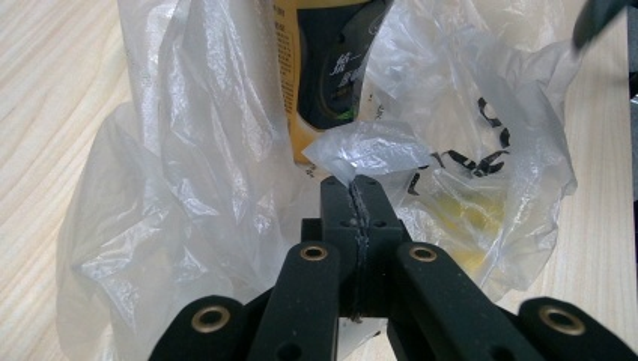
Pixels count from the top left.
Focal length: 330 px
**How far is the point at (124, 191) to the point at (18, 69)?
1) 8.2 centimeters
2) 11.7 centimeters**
2

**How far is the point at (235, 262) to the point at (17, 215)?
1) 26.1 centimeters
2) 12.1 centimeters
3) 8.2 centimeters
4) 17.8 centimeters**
2

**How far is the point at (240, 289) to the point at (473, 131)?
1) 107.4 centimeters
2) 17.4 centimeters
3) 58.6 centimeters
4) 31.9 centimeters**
2

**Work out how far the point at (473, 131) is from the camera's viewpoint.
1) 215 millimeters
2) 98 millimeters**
1

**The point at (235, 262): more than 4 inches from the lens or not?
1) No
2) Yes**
2

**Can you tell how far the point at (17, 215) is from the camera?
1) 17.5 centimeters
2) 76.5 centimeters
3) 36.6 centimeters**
1

